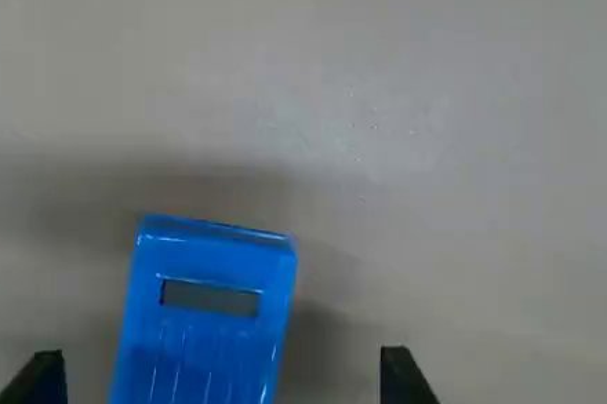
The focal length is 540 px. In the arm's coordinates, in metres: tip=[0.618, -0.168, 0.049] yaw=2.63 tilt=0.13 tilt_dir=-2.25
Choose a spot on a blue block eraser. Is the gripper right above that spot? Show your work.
Blue block eraser: at (200, 350)
Where the gripper would land: (229, 339)
Gap right in the picture ≈ -0.009 m
Gap up in the picture ≈ -0.003 m
Picture right, in the arm's axes = (cos(yaw), sin(yaw)) = (cos(2.63), sin(2.63)) = (-0.872, 0.490)
Picture up, in the arm's axes = (-sin(yaw), cos(yaw)) = (-0.490, -0.872)
Move = gap right × picture right + gap up × picture up = -0.009 × (-0.872, 0.490) + (-0.003) × (-0.490, -0.872) = (0.009, -0.002) m
New position = tip + move = (0.618, -0.168) + (0.009, -0.002) = (0.627, -0.170) m
Distance to move = √(0.009² + (-0.002)²) = 0.009 m
Lined up (within 0.02 m)? 0.009 < 0.02, so yes
